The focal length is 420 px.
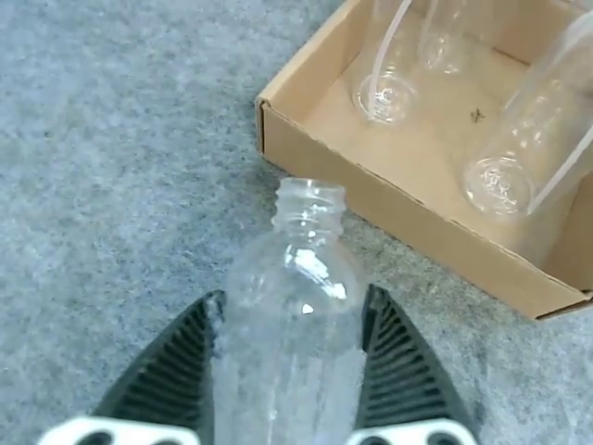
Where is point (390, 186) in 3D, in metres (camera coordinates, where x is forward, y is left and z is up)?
(0.164, -0.033, 0.014)

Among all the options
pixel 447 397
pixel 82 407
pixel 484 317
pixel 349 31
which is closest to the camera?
pixel 447 397

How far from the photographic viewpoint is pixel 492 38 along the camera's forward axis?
9.69 inches

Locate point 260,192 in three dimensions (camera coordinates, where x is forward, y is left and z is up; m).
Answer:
(0.201, 0.022, 0.015)

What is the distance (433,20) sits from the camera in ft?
0.819

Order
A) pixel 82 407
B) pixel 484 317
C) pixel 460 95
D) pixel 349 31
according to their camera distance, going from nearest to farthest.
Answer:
pixel 82 407 < pixel 484 317 < pixel 349 31 < pixel 460 95

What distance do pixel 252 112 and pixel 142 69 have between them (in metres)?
0.066

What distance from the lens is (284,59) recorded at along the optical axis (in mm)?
236

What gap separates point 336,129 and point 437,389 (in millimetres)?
158

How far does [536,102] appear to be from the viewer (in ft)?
0.772

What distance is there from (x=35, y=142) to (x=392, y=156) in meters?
0.176

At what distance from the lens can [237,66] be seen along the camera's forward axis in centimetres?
23.2

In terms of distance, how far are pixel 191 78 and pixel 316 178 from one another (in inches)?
3.72

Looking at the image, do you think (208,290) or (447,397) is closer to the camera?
(447,397)

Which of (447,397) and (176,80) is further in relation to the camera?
(176,80)

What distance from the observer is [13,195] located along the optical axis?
19.1 centimetres

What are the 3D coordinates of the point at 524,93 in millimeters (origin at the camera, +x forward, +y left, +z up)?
(238, -124, 74)

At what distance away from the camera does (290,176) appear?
0.206m

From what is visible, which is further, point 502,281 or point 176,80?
point 176,80

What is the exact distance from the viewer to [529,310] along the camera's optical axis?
17.9cm

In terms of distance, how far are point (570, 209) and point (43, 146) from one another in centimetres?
26.0

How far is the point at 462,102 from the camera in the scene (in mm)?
232

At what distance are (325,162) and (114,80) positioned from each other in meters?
0.129
